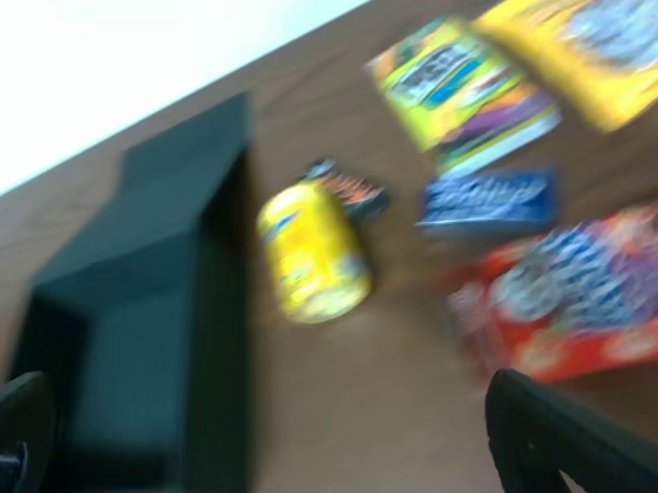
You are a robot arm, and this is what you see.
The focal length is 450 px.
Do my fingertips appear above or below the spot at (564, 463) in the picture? above
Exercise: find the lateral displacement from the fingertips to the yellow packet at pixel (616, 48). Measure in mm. right 241 millimetres
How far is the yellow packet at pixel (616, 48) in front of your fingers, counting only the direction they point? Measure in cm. ~26.2 centimetres
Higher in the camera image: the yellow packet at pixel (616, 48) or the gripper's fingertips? the yellow packet at pixel (616, 48)
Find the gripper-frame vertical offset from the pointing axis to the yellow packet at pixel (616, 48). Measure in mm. up 68 millimetres
